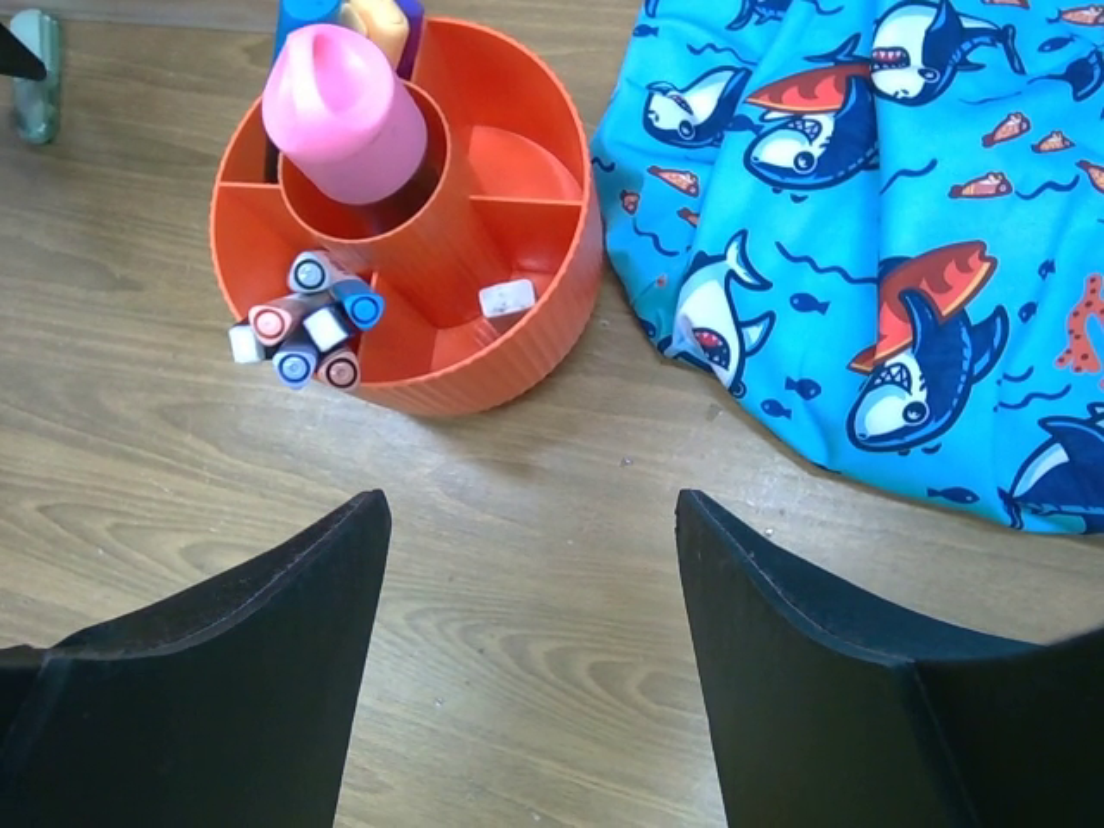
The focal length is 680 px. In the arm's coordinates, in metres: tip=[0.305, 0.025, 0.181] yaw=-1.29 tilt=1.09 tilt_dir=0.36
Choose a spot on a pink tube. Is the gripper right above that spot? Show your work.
Pink tube: at (338, 112)
Where the gripper would land: (603, 536)
Offset right in the picture ≈ -0.055 m
Offset up in the picture ≈ 0.111 m
Picture right, in the arm's axes = (cos(yaw), sin(yaw)) = (cos(-1.29), sin(-1.29)) = (0.277, -0.961)
Picture up, in the arm's axes = (-sin(yaw), cos(yaw)) = (0.961, 0.277)
Move = offset right × picture right + offset up × picture up = -0.055 × (0.277, -0.961) + 0.111 × (0.961, 0.277) = (0.091, 0.084) m
Target = tip + move = (0.305, 0.025) + (0.091, 0.084) = (0.396, 0.109) m
Length of the move = √(0.091² + 0.084²) = 0.124 m
Lined up (within 0.02 m)? 0.124 ≥ 0.02, so no
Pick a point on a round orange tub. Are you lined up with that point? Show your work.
Round orange tub: at (511, 207)
Where the gripper would land: (603, 536)
Offset right in the picture ≈ -0.021 m
Offset up in the picture ≈ 0.115 m
Picture right, in the arm's axes = (cos(yaw), sin(yaw)) = (cos(-1.29), sin(-1.29)) = (0.277, -0.961)
Picture up, in the arm's axes = (-sin(yaw), cos(yaw)) = (0.961, 0.277)
Move = offset right × picture right + offset up × picture up = -0.021 × (0.277, -0.961) + 0.115 × (0.961, 0.277) = (0.105, 0.052) m
Target = tip + move = (0.305, 0.025) + (0.105, 0.052) = (0.410, 0.077) m
Length of the move = √(0.105² + 0.052²) = 0.117 m
Lined up (within 0.02 m)? 0.117 ≥ 0.02, so no
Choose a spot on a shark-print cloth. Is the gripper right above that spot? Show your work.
Shark-print cloth: at (853, 188)
Where the gripper would land: (603, 536)
Offset right in the picture ≈ 0.115 m
Offset up in the picture ≈ 0.143 m
Picture right, in the arm's axes = (cos(yaw), sin(yaw)) = (cos(-1.29), sin(-1.29)) = (0.277, -0.961)
Picture up, in the arm's axes = (-sin(yaw), cos(yaw)) = (0.961, 0.277)
Move = offset right × picture right + offset up × picture up = 0.115 × (0.277, -0.961) + 0.143 × (0.961, 0.277) = (0.169, -0.071) m
Target = tip + move = (0.305, 0.025) + (0.169, -0.071) = (0.474, -0.046) m
Length of the move = √(0.169² + (-0.071)²) = 0.183 m
Lined up (within 0.02 m)? 0.183 ≥ 0.02, so no
